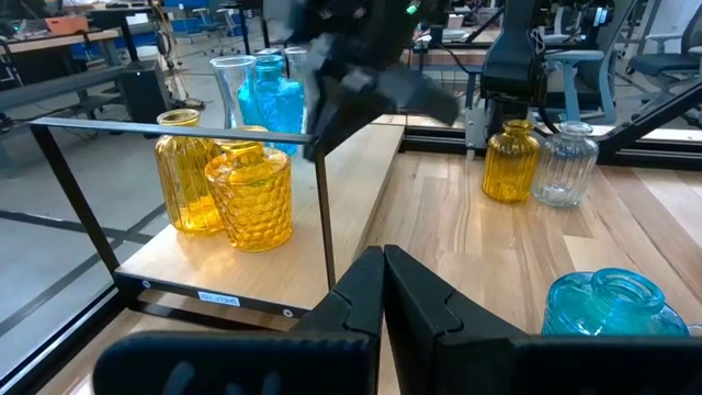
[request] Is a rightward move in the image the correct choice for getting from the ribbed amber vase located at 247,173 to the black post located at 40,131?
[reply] no
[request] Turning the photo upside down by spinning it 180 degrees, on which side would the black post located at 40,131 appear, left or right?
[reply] right
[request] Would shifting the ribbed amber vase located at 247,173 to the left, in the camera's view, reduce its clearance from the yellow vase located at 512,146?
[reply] no
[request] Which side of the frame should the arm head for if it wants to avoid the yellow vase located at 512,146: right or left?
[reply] left
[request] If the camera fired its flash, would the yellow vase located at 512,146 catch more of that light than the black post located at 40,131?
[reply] no
